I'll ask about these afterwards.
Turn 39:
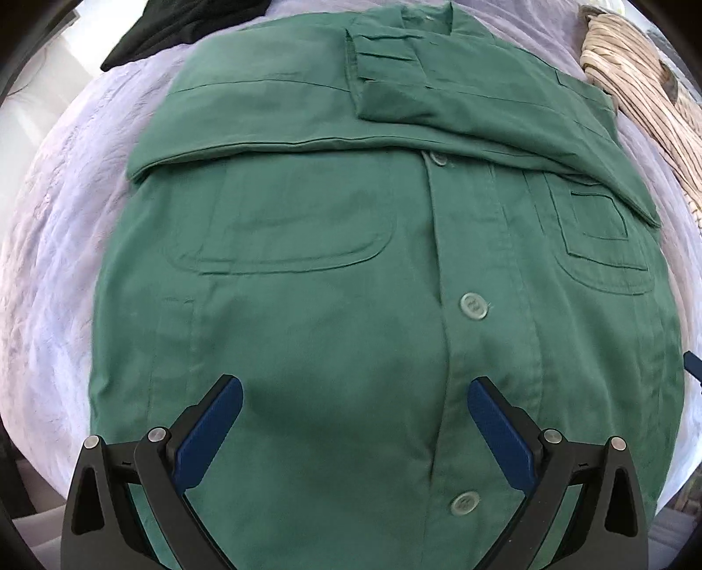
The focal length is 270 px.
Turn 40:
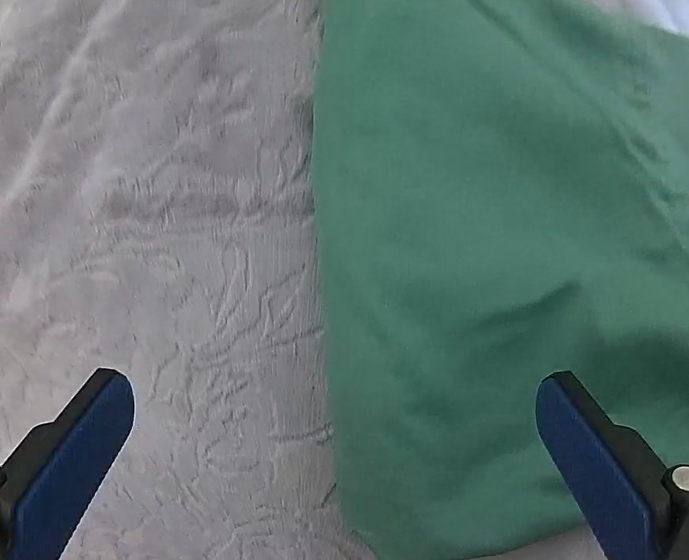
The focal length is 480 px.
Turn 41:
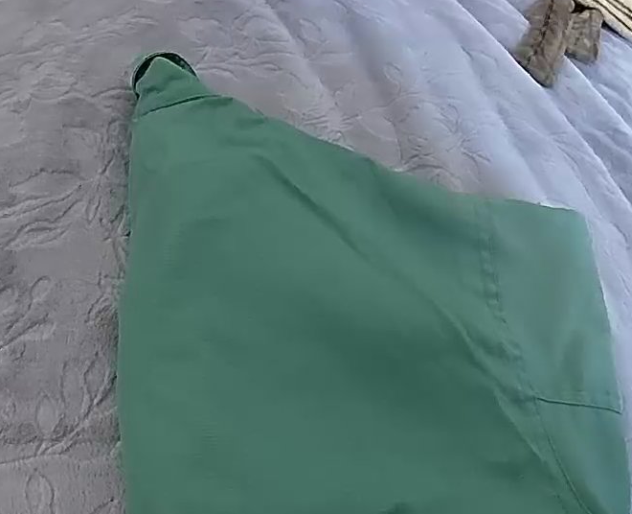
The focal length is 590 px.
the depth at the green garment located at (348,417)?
254 millimetres
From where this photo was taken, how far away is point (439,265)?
315 millimetres
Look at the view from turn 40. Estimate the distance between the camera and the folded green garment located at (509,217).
216 millimetres
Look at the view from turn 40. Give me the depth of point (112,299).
235 millimetres
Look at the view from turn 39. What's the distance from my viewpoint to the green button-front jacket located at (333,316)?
139 millimetres
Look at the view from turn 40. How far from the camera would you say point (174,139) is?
252 millimetres
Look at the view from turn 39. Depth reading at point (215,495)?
107 millimetres
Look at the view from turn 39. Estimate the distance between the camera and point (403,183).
159 millimetres
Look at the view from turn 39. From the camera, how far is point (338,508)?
106 millimetres
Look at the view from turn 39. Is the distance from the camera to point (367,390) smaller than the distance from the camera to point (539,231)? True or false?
true
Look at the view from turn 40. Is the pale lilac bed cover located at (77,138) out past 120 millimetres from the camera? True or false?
true
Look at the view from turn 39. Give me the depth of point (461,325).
132 millimetres
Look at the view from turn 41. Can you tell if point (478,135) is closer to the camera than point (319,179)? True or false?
false
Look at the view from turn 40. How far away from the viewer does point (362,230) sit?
218 millimetres
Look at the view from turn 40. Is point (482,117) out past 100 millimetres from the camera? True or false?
true
